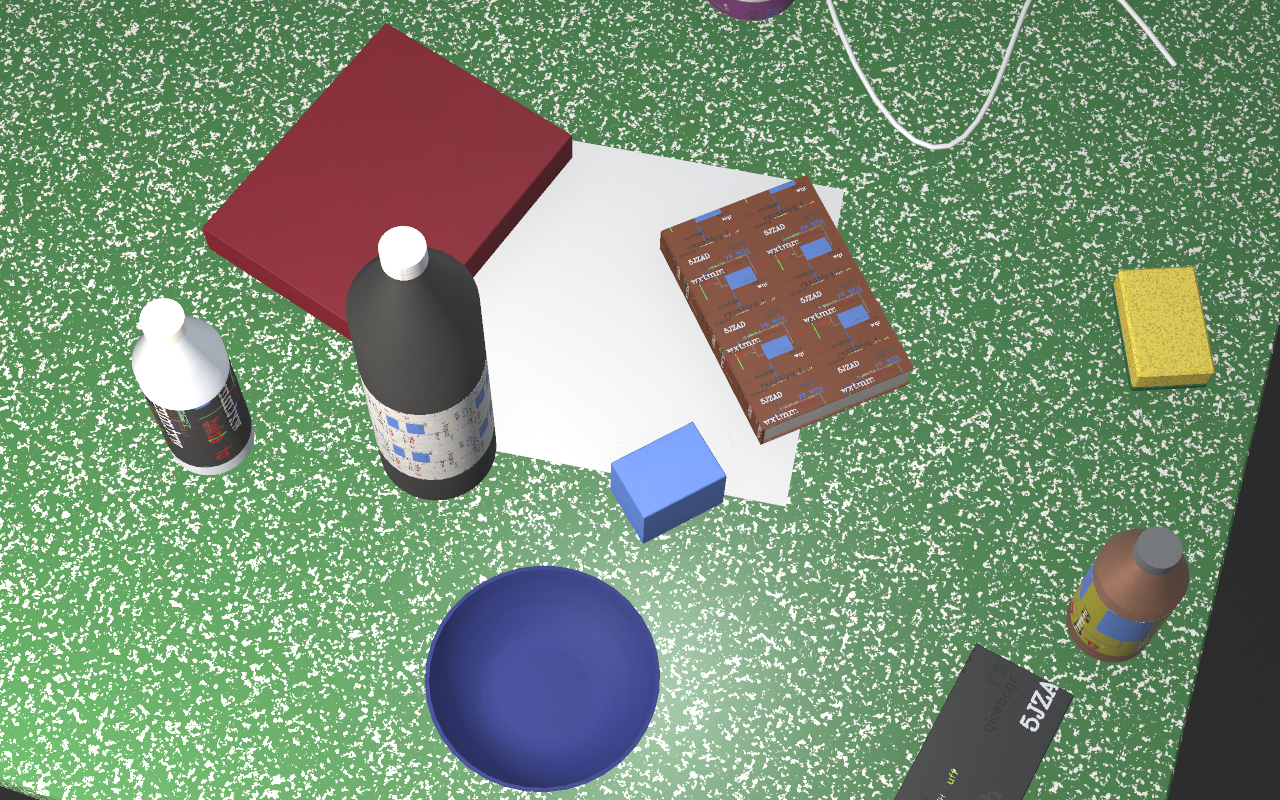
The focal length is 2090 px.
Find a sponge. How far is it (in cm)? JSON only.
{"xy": [1162, 328], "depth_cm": 159.9}
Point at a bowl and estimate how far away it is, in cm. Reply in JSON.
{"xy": [542, 678], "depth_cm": 150.0}
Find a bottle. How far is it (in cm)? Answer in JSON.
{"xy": [192, 389], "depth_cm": 143.9}
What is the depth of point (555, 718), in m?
1.487
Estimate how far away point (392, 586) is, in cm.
153.1
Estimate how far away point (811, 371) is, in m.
1.578
